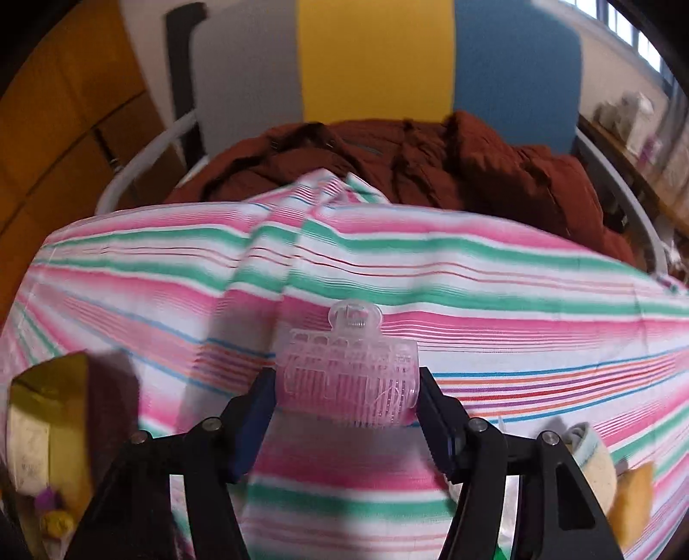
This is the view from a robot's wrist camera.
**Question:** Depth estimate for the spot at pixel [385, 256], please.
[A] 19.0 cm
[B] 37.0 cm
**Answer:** [A] 19.0 cm

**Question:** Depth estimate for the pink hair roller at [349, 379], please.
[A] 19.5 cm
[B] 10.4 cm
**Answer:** [B] 10.4 cm

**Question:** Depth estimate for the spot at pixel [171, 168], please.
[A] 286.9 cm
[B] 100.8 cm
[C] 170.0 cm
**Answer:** [B] 100.8 cm

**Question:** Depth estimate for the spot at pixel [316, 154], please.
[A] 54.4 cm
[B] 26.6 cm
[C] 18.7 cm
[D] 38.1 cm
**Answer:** [D] 38.1 cm

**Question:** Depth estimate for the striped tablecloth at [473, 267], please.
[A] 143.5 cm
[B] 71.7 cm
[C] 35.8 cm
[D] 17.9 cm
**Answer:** [D] 17.9 cm

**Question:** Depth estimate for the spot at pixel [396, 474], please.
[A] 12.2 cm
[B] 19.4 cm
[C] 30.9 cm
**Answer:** [A] 12.2 cm

